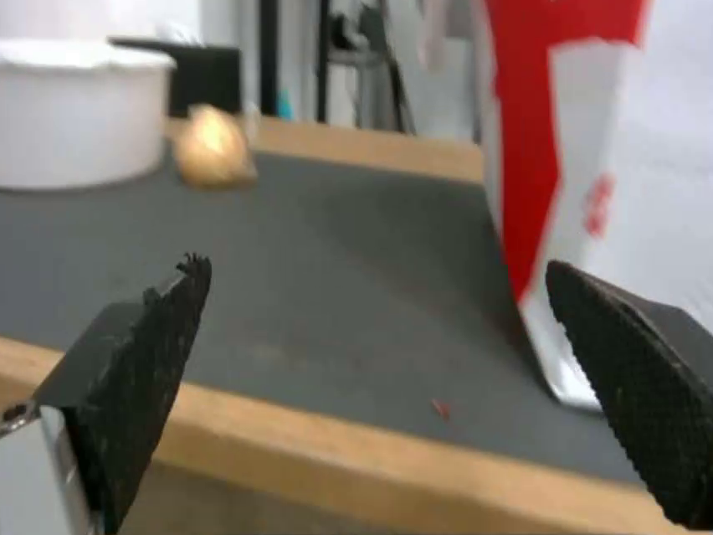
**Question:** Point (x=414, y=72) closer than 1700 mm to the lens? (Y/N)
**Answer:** N

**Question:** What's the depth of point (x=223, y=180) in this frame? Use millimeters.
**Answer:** 437 mm

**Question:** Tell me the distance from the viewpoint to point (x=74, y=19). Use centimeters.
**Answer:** 84.8 cm

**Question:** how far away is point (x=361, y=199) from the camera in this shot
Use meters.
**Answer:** 0.453 m

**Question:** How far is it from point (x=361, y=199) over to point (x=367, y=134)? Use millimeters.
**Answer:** 343 mm

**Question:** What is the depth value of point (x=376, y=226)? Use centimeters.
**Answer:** 39.3 cm

